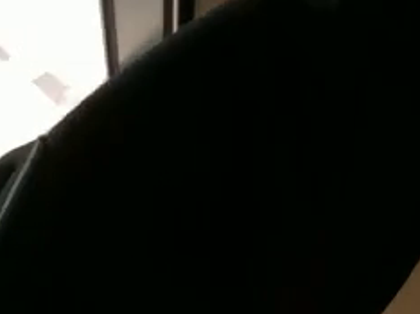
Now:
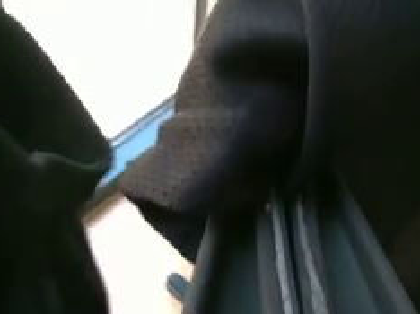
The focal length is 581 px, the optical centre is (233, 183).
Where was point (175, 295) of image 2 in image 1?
hidden
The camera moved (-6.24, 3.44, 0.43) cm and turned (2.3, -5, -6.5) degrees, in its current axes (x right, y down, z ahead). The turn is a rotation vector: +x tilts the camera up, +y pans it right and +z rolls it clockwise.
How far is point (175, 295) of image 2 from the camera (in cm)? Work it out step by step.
In image 1: hidden, so can't triangulate
Depth ≈ 133.3 cm
